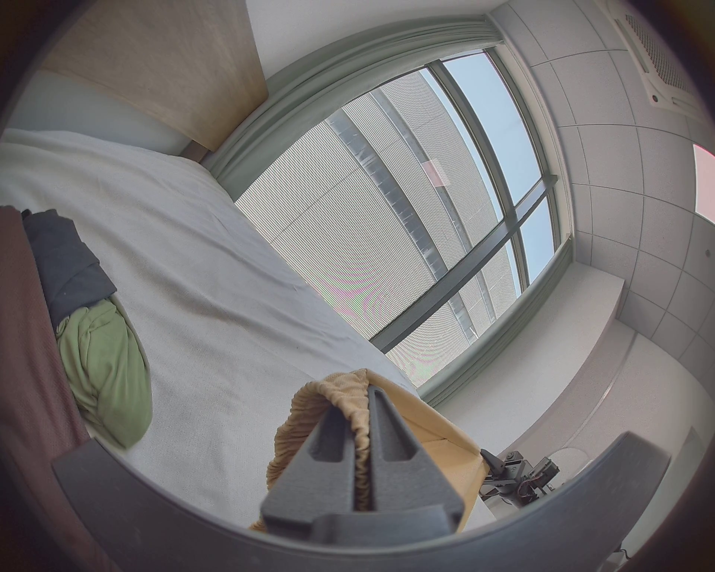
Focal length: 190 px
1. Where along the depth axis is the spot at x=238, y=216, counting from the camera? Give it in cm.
73.9 centimetres from the camera.
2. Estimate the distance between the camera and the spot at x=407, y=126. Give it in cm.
It's about 100.0 centimetres away.
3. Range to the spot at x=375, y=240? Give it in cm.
Around 122.4 centimetres.
